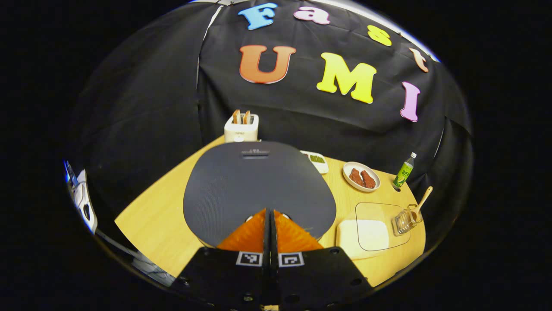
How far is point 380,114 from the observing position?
615 millimetres

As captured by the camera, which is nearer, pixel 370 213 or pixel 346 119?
pixel 370 213

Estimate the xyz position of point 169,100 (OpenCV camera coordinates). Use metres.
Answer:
(-0.595, -0.361, 0.546)

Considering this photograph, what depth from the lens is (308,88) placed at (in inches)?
25.52

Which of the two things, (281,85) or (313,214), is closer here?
(313,214)

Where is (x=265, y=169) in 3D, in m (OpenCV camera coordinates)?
(-0.013, 0.022, 0.199)

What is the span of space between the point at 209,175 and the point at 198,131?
80.6cm

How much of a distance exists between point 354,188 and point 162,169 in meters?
1.071

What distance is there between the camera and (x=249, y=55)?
0.570 meters

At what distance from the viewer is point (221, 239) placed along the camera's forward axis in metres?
0.105

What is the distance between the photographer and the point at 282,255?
62 millimetres

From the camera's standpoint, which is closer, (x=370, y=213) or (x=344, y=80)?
(x=370, y=213)

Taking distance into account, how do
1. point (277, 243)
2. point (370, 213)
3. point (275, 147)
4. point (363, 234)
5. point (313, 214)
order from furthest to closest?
1. point (370, 213)
2. point (363, 234)
3. point (275, 147)
4. point (313, 214)
5. point (277, 243)

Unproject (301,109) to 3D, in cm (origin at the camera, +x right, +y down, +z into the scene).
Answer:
(15.2, -29.7, 71.6)

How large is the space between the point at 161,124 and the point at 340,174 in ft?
3.253

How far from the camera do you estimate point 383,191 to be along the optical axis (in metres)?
0.458

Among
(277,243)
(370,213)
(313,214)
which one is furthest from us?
(370,213)

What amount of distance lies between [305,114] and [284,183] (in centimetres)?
64.8

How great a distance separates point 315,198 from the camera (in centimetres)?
16.4

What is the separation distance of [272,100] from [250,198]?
2.258 feet

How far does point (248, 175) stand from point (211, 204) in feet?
0.230

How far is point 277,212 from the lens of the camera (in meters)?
0.136

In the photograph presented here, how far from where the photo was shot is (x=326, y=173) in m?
0.560
